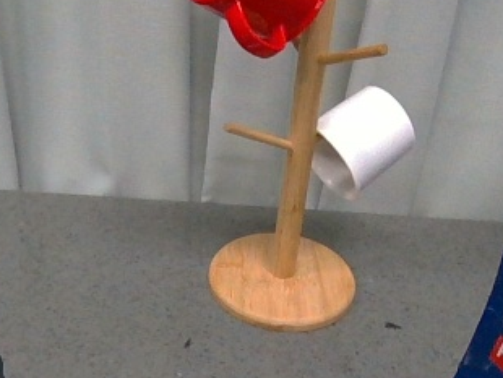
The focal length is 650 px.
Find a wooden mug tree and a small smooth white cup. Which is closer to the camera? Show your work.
Wooden mug tree: at (279, 279), depth: about 56.8 cm
Small smooth white cup: at (365, 133), depth: about 49.5 cm
Compare the depths: 49.5 < 56.8
Closer to the camera: small smooth white cup
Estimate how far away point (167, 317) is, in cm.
53.9
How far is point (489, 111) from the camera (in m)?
0.635
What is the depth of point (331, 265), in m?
0.592
